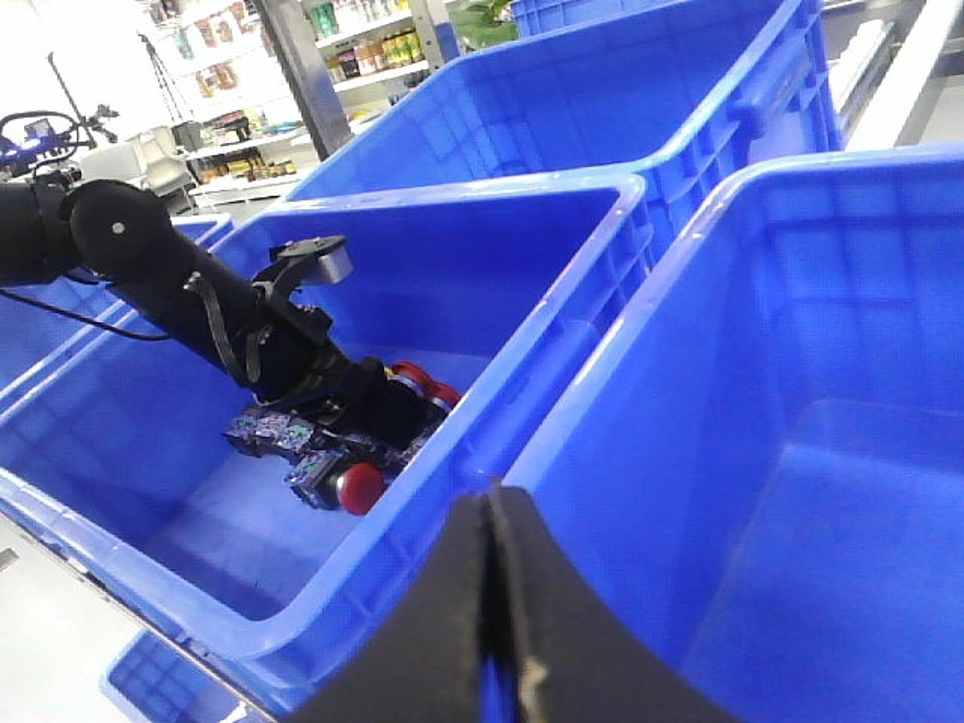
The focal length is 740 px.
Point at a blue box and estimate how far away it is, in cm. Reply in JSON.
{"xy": [681, 94], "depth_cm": 73.0}
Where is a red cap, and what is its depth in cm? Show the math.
Pixel: (363, 485)
Opposite edges: (343, 505), (378, 470)
Apparent size = √((378 - 343)² + (505 - 470)²) = 49 px
True size ≈ 3.6 cm
Depth = focal length · true size / apparent size = 740 · 3.6 / 49 = 54.4 cm
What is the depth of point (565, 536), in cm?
28.6
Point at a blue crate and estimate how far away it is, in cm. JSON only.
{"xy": [744, 473], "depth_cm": 40.5}
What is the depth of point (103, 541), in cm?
36.6
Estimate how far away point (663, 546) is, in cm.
34.3
